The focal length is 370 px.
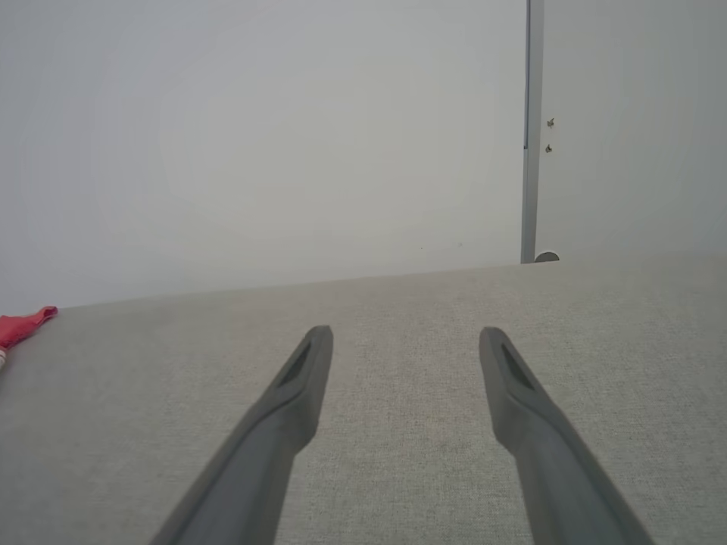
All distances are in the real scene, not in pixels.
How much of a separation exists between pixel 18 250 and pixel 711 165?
118.9 cm

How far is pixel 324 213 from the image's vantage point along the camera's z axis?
2.002 feet

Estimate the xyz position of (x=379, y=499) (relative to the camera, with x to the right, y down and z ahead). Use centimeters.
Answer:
(0.9, 12.6, 20.5)

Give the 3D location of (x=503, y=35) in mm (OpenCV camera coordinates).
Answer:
(183, -313, 473)

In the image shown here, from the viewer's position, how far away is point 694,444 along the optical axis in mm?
193

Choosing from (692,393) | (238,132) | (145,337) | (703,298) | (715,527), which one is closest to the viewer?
(715,527)

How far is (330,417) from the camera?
0.855 feet

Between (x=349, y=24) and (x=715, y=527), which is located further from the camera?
(x=349, y=24)

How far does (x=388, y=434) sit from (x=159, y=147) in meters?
0.558

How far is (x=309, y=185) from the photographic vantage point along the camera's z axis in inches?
23.35

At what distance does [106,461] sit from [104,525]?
0.051m

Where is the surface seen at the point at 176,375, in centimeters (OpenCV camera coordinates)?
(-16.2, 9.0, 33.9)

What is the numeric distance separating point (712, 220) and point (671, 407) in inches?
22.58

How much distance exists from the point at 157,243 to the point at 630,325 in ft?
2.249

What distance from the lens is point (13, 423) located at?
328 mm

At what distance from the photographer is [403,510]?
19.9cm

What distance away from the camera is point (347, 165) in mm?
572

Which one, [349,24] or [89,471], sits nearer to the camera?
[89,471]

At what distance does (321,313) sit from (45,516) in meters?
0.240

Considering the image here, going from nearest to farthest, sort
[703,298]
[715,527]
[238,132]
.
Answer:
[715,527], [703,298], [238,132]

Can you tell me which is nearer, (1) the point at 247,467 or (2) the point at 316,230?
(1) the point at 247,467

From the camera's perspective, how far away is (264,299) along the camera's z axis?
0.448 metres

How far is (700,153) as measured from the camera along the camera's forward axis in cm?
53.7
